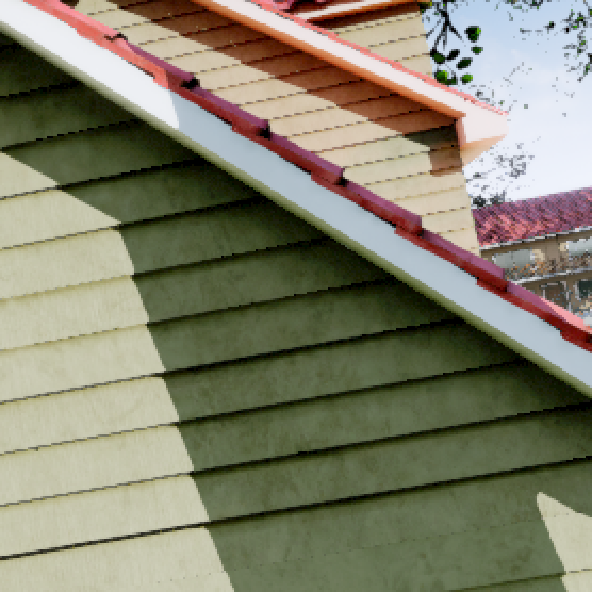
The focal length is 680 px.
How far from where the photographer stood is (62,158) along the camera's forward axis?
3285 millimetres

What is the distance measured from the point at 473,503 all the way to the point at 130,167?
232 centimetres

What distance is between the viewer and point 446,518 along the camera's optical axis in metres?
3.34

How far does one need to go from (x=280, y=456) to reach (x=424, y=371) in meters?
0.81

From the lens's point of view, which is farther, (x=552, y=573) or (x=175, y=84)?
(x=552, y=573)

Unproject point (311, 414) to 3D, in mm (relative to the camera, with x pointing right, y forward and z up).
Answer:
(62, 3325, -570)

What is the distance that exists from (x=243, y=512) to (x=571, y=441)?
62.4 inches

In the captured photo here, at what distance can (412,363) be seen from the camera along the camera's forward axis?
335cm

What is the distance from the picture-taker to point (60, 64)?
3.18 m

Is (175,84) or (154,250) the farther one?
(154,250)

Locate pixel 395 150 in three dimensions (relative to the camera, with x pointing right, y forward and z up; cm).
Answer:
(115, 842, 176)

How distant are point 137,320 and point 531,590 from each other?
88.9 inches

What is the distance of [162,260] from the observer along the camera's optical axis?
3.29m

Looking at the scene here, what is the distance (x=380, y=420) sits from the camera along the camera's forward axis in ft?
10.9

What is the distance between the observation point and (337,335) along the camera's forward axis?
3331 mm

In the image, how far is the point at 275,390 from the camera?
331 cm

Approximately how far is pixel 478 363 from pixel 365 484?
791 millimetres

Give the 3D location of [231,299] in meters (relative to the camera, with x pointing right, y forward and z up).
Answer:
(-0.33, 3.31, -0.01)

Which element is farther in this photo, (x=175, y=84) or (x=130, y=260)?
(x=130, y=260)

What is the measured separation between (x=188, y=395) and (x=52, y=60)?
5.78 ft

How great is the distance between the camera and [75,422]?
10.7ft
